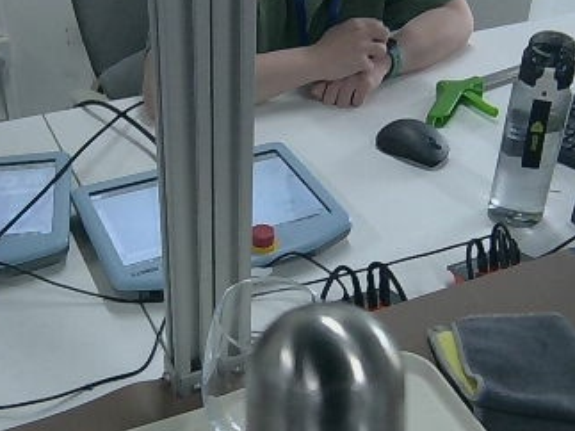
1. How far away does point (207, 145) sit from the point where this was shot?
Roughly 54.8 centimetres.
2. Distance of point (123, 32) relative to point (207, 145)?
I get 117.7 centimetres.
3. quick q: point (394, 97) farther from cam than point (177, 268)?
Yes
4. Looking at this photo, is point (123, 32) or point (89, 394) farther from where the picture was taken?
Point (123, 32) is farther.
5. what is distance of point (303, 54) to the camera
About 129.4 centimetres from the camera.
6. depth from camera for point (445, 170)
It's about 117.5 centimetres away.
